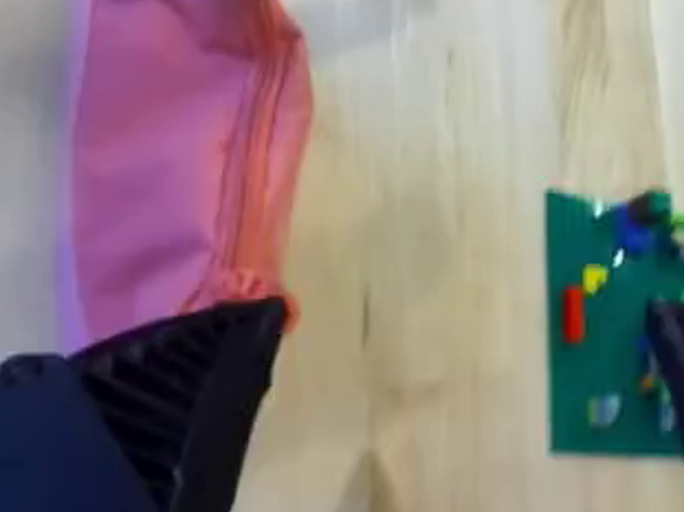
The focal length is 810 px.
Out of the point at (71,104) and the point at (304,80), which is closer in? the point at (304,80)
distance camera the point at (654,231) 503 millimetres
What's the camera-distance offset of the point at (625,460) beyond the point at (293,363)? 60 millimetres
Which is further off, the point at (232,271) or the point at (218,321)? the point at (232,271)
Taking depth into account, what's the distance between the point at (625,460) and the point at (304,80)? 294 millimetres
